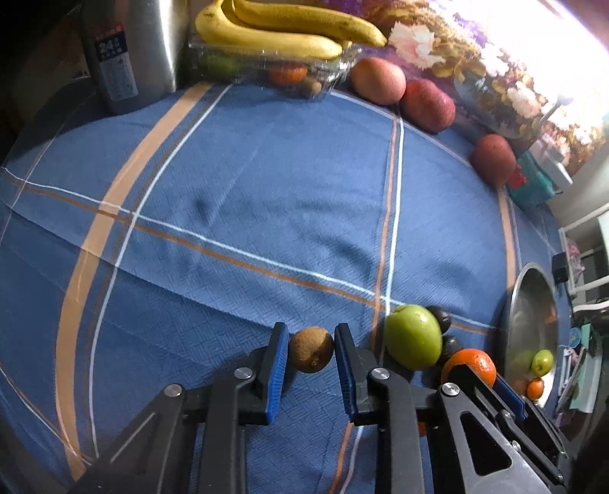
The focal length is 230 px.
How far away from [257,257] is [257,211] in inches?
1.38

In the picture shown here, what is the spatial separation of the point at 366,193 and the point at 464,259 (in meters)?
0.124

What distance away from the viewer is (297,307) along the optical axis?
5.95 inches

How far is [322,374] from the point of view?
0.143 metres

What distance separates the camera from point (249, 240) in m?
0.155

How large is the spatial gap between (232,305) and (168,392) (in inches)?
3.22

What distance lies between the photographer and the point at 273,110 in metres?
0.193

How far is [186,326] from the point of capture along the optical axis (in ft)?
0.427

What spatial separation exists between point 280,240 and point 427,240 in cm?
13.3

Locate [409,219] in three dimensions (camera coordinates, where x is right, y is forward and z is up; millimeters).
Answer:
(92, 195, 43)

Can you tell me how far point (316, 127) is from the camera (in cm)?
19.8

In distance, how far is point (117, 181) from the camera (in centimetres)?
13.9

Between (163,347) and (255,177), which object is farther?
(255,177)

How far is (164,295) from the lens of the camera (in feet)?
0.430

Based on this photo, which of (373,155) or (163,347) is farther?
(373,155)

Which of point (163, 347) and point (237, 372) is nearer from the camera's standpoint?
point (237, 372)

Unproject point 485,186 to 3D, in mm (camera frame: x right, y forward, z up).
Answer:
(260, 256, 119)
